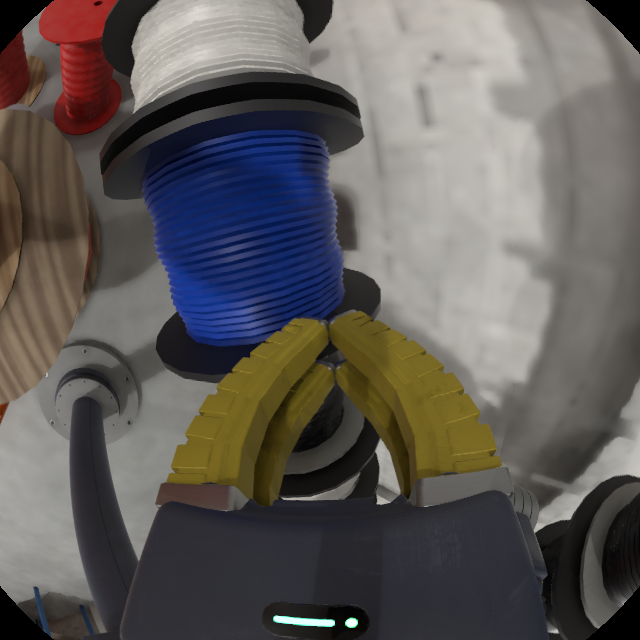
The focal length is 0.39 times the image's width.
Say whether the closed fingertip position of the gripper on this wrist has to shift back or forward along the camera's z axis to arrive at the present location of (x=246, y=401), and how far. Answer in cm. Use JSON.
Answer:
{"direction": "back", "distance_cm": 6.1}

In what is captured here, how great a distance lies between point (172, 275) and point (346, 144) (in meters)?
0.21

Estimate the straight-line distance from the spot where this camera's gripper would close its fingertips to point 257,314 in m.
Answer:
0.07

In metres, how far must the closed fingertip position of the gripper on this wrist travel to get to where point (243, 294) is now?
0.07

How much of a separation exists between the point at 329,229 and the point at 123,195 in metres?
0.20

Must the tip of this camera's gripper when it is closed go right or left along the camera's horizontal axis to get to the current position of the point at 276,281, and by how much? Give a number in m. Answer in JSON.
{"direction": "left", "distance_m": 0.038}

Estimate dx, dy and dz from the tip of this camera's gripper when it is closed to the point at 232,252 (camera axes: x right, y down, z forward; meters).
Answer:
(-0.065, -0.062, 0.011)

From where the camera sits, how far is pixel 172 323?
9.96 inches

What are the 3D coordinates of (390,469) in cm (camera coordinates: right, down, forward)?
(20.5, 43.5, 62.1)

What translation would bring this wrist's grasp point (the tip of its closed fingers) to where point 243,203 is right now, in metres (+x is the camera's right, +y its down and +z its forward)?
(-0.057, -0.093, 0.001)

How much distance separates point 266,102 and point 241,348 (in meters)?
0.17

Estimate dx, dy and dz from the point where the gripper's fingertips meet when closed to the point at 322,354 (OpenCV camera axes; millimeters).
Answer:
(-5, 6, 25)

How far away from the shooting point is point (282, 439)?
102 mm

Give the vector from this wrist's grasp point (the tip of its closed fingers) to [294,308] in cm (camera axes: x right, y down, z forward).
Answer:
(-2.6, -2.6, 4.4)

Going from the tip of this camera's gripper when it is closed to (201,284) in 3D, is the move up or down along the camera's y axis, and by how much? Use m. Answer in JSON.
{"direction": "up", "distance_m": 0.043}

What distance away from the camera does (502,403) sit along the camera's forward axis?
31.2cm

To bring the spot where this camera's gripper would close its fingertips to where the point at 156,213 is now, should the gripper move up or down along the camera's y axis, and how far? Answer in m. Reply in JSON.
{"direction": "up", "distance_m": 0.101}

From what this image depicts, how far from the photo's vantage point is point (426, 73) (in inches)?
7.16

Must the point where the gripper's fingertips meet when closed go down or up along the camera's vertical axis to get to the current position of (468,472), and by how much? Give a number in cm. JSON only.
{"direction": "down", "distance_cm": 2.0}

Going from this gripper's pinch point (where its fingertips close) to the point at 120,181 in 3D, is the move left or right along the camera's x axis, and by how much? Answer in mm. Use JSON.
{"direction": "left", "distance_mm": 156}
